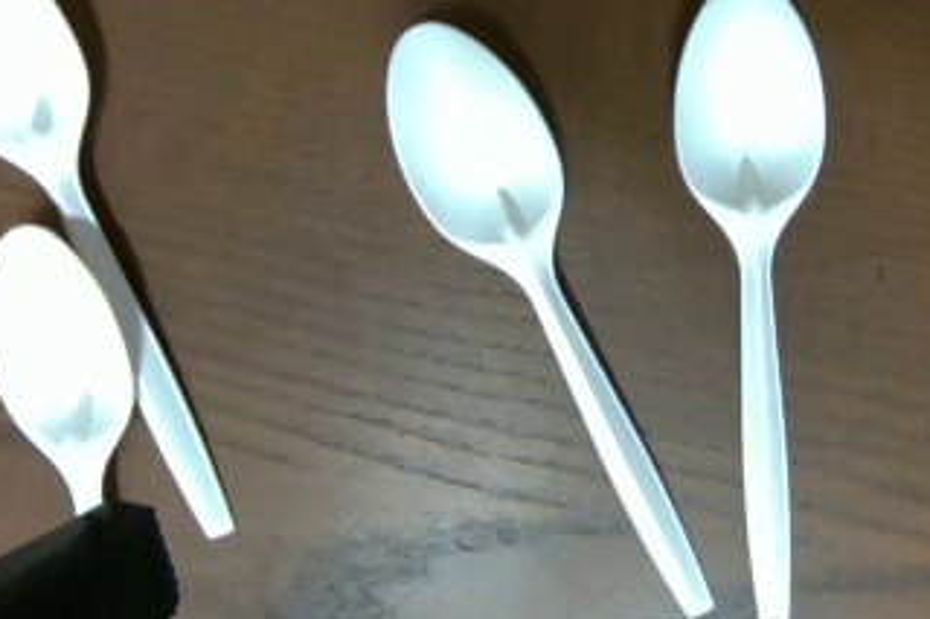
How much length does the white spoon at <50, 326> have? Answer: 6.2 centimeters.
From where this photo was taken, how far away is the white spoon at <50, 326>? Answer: 23.6 centimeters.
